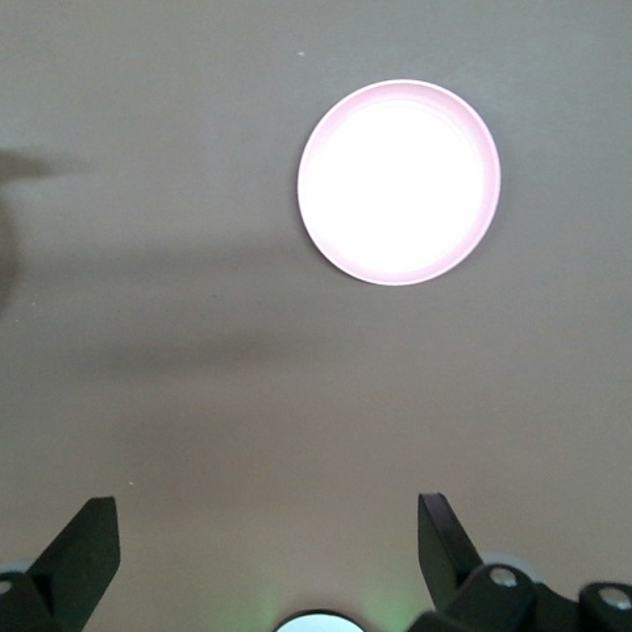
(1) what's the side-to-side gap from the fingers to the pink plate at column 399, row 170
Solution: right by 0.112 m
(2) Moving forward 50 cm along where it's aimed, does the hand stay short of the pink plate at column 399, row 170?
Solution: no
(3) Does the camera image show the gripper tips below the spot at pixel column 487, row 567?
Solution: no
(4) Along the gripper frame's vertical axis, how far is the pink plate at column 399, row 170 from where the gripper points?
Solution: up by 0.166 m
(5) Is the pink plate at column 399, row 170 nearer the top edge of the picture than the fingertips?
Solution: yes
